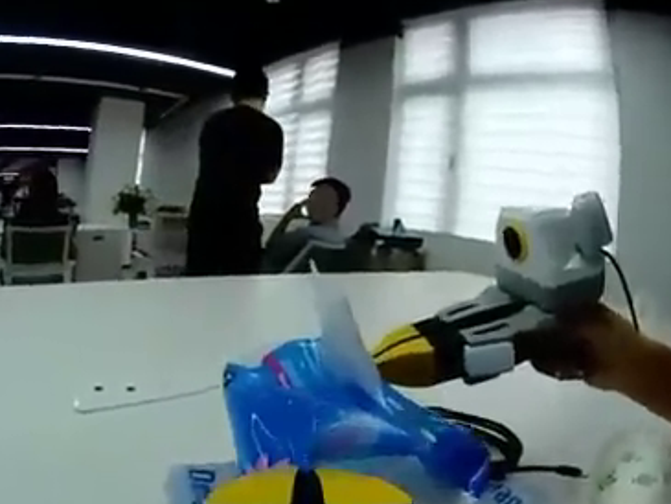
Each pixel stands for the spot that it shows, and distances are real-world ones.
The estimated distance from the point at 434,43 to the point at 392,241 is 1.67 m.
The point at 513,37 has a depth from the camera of 2.21 m.
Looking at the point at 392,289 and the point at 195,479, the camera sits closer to the point at 195,479.
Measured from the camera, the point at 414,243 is 2.38 m away.
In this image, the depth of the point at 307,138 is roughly 3.65 m.
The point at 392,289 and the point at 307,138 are 2.85 m apart.
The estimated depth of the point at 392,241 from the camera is 2.42 m.
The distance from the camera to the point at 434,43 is 2.69 m.
